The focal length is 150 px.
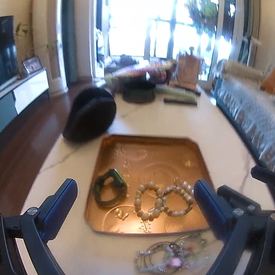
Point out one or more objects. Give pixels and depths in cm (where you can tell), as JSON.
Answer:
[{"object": "copper tray", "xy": [110, 148], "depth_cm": 37.6}, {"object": "smaller mixed-bead bracelet", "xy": [179, 201]}]

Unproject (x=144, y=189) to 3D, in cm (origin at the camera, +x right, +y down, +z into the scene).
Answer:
(1.4, 10.3, 28.5)

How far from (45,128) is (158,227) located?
1243mm

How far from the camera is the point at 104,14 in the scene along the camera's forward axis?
86.33 inches

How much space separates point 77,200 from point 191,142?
1.051 feet

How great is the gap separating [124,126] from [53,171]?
24.6cm

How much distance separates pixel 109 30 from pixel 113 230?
12.418 feet

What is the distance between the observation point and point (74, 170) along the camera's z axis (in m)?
0.313

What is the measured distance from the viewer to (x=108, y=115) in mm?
379

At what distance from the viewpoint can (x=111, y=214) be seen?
24.0 centimetres

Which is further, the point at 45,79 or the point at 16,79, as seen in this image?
the point at 45,79

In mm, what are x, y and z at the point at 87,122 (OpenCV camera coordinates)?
(-117, -36, 334)

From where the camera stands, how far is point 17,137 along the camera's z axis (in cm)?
98.5

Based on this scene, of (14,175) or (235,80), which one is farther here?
(235,80)

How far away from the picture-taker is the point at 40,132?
107.3 cm

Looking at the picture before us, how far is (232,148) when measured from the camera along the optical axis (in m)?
0.401

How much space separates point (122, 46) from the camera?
3.081 metres
